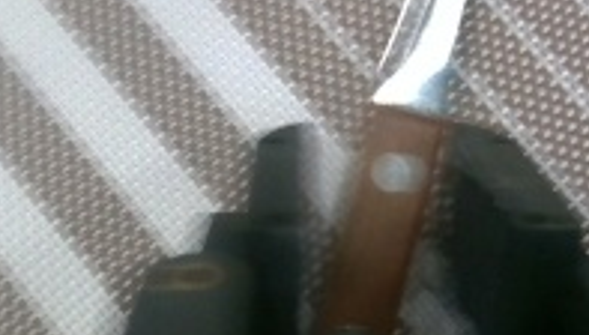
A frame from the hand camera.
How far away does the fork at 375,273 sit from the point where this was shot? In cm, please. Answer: Estimated at 9.0 centimeters.
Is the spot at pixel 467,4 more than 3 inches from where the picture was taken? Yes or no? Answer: Yes.
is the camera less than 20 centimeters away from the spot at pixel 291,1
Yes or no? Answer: Yes.
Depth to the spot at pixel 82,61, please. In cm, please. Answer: That's 11.5 centimeters.
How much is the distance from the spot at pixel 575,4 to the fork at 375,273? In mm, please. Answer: The distance is about 63 millimeters.
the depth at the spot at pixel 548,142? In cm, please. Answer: Roughly 11.0 centimeters from the viewpoint.
